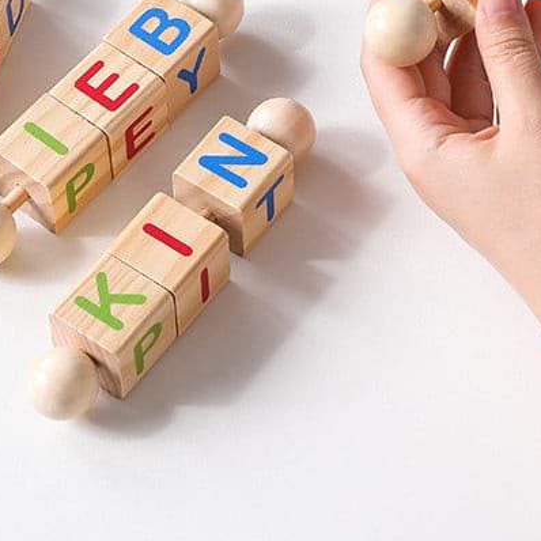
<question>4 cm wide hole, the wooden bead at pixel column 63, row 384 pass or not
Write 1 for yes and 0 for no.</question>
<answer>1</answer>
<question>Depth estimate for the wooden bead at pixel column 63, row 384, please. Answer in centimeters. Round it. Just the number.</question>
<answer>61</answer>
